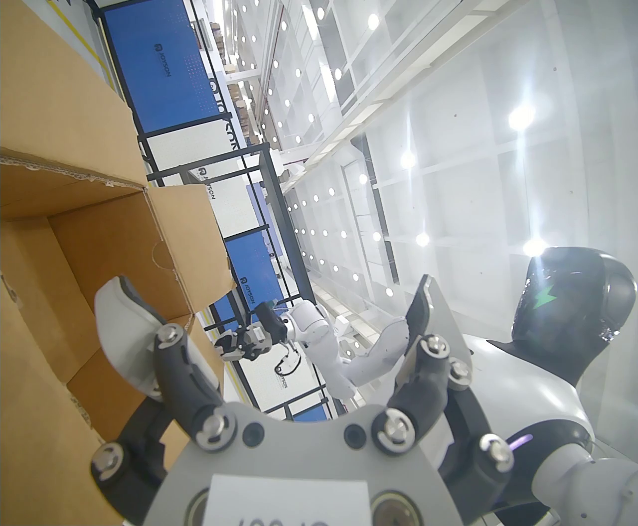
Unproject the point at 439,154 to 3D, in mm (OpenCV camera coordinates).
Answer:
(2482, -2090, 4291)

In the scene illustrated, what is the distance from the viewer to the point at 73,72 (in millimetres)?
188

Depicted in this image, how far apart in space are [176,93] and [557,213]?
5.112 metres

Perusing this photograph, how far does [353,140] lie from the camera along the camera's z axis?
20.161ft

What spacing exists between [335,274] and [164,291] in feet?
25.944

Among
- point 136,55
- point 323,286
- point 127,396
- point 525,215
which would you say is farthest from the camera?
point 323,286

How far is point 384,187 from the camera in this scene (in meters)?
5.674

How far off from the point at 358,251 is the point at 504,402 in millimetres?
6748

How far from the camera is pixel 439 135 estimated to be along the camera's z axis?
4193 mm

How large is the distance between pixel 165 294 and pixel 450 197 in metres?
5.089

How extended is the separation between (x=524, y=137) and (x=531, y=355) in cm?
434.0

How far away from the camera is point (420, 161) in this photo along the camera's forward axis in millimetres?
4638

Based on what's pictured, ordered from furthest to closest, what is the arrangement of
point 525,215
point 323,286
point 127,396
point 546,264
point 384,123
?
point 323,286, point 384,123, point 525,215, point 546,264, point 127,396

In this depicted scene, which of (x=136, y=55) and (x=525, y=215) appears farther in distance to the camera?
(x=525, y=215)

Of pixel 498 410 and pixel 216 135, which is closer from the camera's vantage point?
pixel 498 410

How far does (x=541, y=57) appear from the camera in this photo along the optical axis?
2623 millimetres

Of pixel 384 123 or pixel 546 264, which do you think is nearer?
pixel 546 264

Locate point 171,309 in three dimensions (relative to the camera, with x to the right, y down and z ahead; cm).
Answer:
(-23.8, 7.5, 42.0)

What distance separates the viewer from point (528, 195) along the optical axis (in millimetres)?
3324

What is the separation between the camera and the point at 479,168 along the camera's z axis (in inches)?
148.98

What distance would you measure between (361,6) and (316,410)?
23.079 feet

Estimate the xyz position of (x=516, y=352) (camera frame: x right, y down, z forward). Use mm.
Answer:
(385, 155, 411)

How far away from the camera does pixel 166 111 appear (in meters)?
2.558
